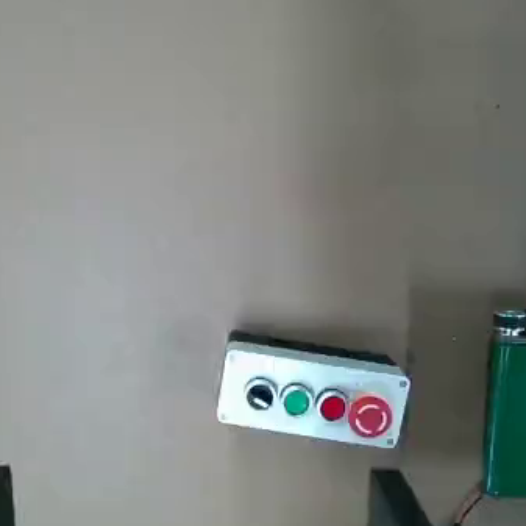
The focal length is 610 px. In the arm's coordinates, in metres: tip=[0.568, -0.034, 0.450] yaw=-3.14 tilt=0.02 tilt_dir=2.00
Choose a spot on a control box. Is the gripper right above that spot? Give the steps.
Control box: pixel (314, 401)
Spot straight below the gripper: (223, 267)
Gap right in the image ≈ 0.084 m
Gap up in the image ≈ -0.116 m
Image right, in the arm's axes = (cos(yaw), sin(yaw)) = (cos(-3.14), sin(-3.14)) = (-1.000, -0.002)
Image up, in the arm's axes = (-sin(yaw), cos(yaw)) = (0.002, -1.000)
Move = gap right * image right + gap up * image up = 0.084 * (-1.000, -0.002) + (-0.116) * (0.002, -1.000) = (-0.084, 0.116) m
Goal = tip + move = (0.568, -0.034) + (-0.084, 0.116) = (0.484, 0.082) m
Length of the move = sqrt((-0.084)^2 + 0.116^2) = 0.143 m
Lined up (within 0.02 m)? 0.143 >= 0.02, so no
